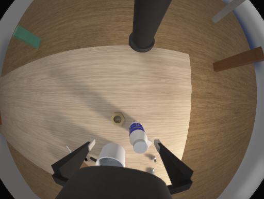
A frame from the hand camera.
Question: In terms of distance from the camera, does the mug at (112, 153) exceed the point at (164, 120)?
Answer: no

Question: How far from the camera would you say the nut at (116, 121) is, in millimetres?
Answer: 293 mm

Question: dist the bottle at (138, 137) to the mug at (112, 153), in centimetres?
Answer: 11.0 cm

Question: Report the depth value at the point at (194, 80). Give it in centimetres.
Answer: 104.5 cm

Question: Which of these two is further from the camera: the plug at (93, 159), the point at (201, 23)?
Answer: the point at (201, 23)

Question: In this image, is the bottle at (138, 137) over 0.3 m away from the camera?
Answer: no

